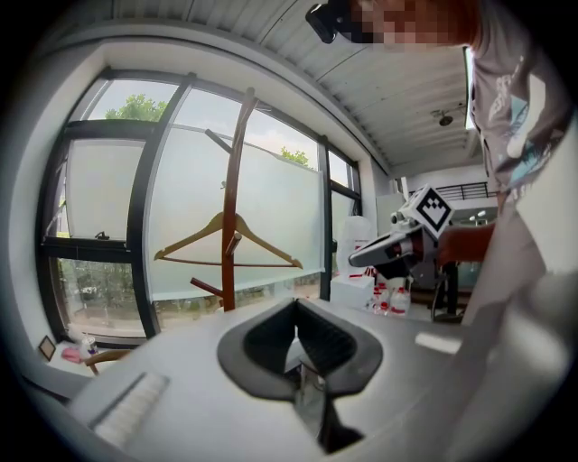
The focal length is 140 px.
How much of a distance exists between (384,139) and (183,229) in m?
3.026

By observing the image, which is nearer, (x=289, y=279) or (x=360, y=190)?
(x=289, y=279)

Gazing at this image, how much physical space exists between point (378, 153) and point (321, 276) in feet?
7.953

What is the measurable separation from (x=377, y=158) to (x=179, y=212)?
3.013 metres

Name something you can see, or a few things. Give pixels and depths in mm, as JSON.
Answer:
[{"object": "stand", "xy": [230, 208], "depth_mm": 345}]

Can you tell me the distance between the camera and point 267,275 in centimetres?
116.4

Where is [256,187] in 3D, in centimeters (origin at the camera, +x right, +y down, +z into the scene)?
(-30.6, -37.9, 111.3)

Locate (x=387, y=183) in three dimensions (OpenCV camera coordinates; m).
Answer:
(2.229, -1.115, 2.692)

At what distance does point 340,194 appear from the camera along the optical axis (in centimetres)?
185.0

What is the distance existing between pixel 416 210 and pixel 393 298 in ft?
6.552

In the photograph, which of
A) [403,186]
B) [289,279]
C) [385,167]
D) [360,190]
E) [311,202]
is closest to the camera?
[289,279]

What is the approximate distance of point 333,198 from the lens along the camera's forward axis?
175.0 cm

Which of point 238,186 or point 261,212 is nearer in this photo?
point 238,186

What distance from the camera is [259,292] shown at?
3.757 ft

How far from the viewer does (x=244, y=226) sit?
37.1 cm

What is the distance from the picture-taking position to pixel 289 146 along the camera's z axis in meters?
1.372

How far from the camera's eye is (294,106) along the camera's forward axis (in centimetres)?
117.1

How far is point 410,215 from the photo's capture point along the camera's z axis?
16.4cm
